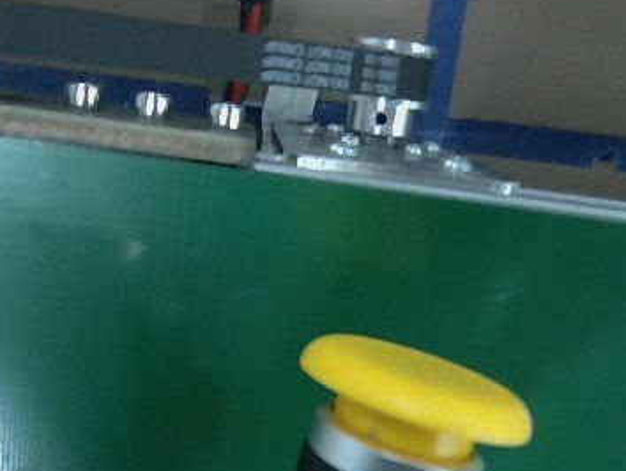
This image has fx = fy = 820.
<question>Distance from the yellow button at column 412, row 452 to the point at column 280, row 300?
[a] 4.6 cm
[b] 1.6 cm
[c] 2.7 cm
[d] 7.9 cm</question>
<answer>[a] 4.6 cm</answer>
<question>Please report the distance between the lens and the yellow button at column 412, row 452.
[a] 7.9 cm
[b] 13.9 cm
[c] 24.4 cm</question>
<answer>[b] 13.9 cm</answer>
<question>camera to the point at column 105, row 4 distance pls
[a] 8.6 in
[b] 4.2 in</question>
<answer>[a] 8.6 in</answer>
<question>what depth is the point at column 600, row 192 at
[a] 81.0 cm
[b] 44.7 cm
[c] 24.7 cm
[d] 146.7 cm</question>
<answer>[c] 24.7 cm</answer>
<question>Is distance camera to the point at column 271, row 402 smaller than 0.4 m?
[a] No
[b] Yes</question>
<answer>[b] Yes</answer>
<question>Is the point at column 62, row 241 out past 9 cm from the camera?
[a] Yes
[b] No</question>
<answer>[a] Yes</answer>
